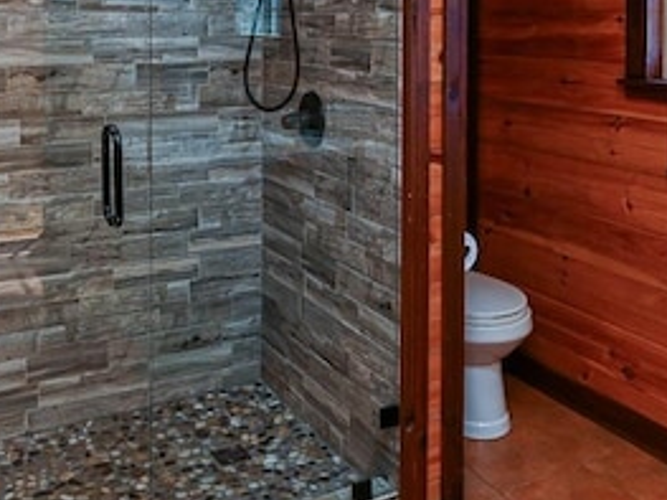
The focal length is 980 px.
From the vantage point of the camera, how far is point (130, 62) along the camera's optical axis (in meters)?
3.31

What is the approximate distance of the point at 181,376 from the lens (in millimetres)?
3484

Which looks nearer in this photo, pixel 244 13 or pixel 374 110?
pixel 374 110

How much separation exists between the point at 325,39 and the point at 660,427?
159cm

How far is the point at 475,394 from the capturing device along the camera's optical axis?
3.21 m

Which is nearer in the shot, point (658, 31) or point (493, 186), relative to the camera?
point (658, 31)

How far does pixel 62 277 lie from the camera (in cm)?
330

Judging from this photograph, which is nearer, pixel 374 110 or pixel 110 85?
pixel 374 110

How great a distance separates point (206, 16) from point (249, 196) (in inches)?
25.0

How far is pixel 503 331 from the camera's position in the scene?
3.08m

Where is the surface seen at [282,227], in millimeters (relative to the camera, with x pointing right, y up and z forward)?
(-168, 81, 3354)

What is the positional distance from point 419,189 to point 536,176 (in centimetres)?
113

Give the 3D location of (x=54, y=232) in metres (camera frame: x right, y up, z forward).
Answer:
(-0.90, 0.06, 3.27)

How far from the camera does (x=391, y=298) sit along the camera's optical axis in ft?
8.69

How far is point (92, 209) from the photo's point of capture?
328 cm

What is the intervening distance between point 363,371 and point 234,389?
773 millimetres

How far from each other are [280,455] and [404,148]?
3.55 feet

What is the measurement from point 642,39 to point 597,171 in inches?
18.4

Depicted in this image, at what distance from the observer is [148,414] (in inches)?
133

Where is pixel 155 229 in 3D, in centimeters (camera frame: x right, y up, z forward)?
(-61, 8, 346)

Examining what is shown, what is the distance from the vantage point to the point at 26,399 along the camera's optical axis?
3.31 meters
